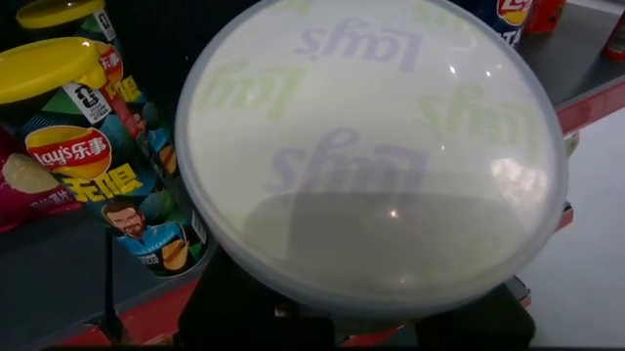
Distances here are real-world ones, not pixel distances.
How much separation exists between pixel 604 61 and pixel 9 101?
66.7 cm

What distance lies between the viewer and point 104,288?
311 millimetres

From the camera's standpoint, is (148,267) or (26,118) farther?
(148,267)

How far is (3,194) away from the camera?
0.357 meters

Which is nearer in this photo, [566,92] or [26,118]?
[26,118]

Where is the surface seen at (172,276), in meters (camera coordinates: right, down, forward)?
(-0.133, 0.089, 0.299)

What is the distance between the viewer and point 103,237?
360 millimetres

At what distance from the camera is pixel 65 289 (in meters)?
0.318

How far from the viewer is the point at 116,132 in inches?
7.98

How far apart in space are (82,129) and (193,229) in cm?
13.1

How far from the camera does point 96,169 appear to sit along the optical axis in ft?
0.675

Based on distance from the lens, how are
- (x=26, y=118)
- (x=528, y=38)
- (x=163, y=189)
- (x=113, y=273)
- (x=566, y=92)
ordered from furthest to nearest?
(x=528, y=38) > (x=566, y=92) > (x=113, y=273) > (x=163, y=189) > (x=26, y=118)

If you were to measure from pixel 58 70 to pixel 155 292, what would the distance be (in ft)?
0.685

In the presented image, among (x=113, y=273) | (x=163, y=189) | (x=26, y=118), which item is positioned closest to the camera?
(x=26, y=118)

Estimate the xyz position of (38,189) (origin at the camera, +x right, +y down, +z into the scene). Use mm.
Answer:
(-323, 9, 371)

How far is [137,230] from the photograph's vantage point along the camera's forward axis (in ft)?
0.816

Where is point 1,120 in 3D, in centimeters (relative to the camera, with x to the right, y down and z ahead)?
(-17.3, -3.4, 17.5)

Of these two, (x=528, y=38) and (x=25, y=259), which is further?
(x=528, y=38)

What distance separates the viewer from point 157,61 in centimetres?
45.9

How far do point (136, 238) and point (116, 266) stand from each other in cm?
10.5

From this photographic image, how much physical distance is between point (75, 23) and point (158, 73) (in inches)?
7.70

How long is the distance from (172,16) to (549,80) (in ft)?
1.757

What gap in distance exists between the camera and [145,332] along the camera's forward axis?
0.296m
